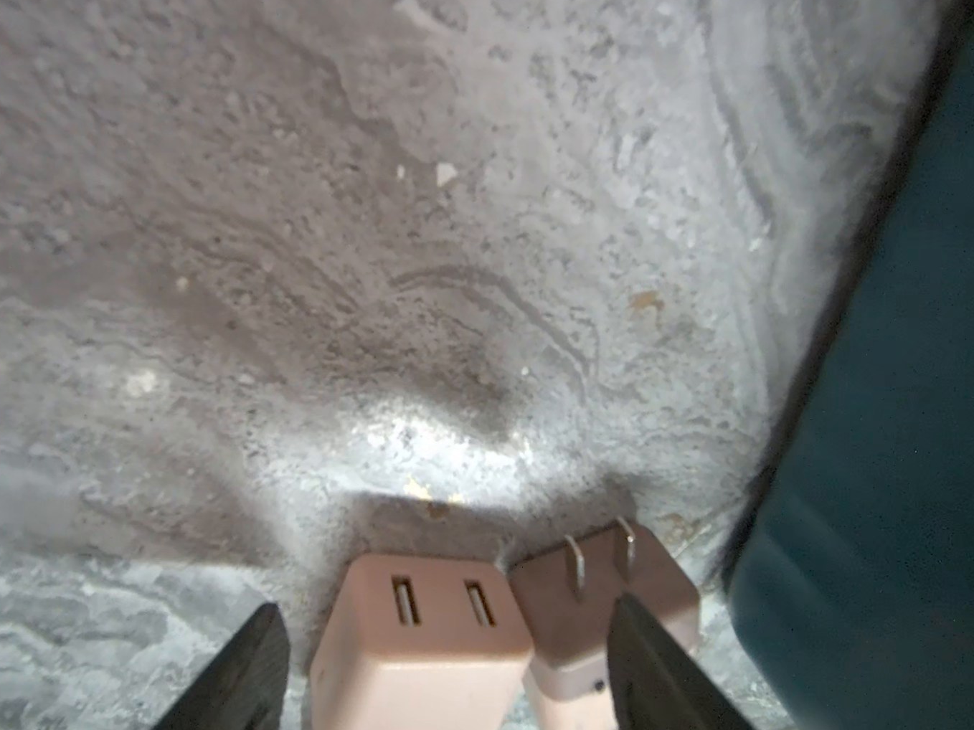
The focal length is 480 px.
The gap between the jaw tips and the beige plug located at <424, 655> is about 0.3 inches.
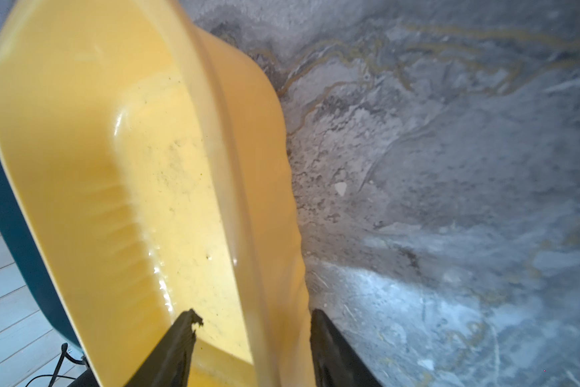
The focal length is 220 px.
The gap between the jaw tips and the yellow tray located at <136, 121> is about 5.3 inches.
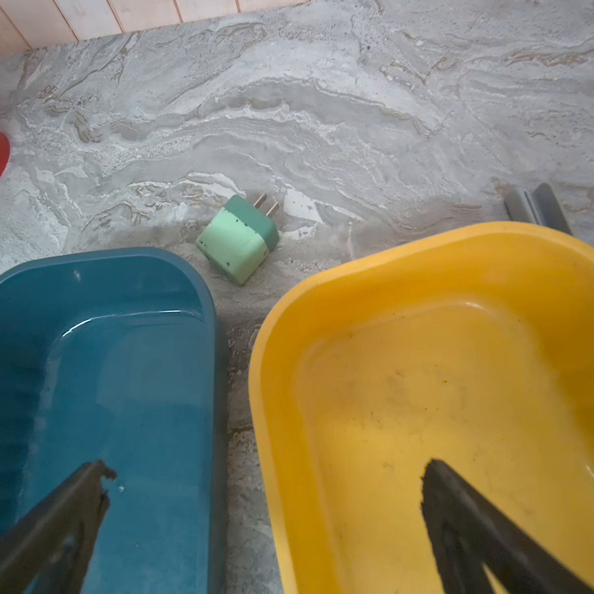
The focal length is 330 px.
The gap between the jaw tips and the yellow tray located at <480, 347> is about 6.3 inches.
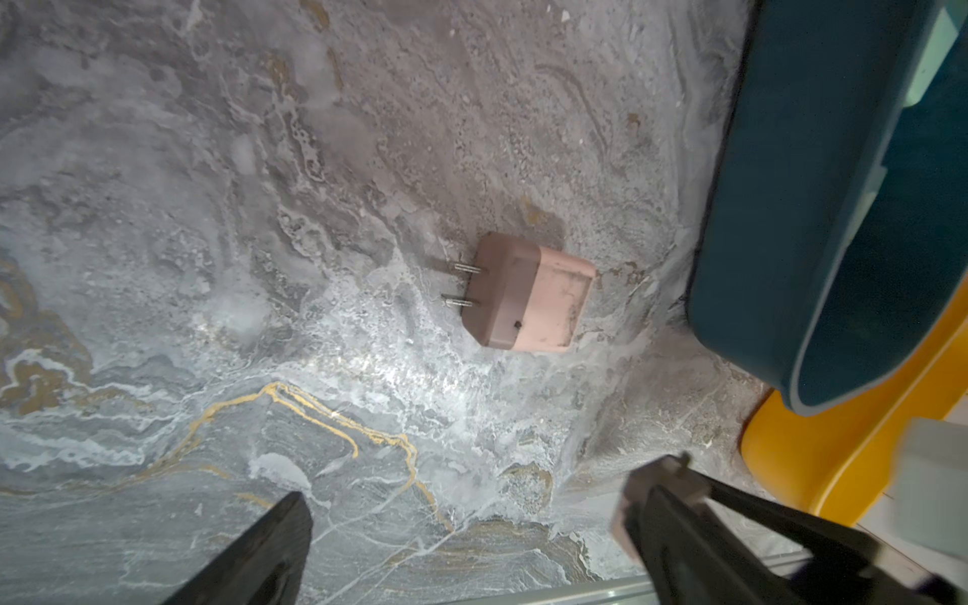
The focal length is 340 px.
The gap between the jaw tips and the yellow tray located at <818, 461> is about 11.7 inches.
